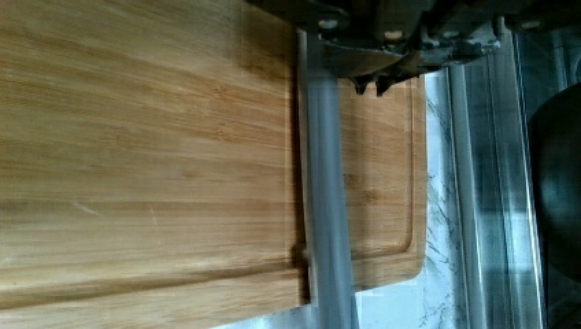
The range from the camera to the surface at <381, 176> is 22.0 centimeters.
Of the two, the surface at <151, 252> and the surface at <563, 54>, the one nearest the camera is the surface at <151, 252>.
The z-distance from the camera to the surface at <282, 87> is 17.4 centimeters.
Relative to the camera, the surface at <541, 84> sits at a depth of 41.5 centimeters.
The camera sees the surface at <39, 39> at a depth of 11.1 centimeters.
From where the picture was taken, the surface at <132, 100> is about 12.8 centimeters away.
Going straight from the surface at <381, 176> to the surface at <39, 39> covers 16.1 centimeters.
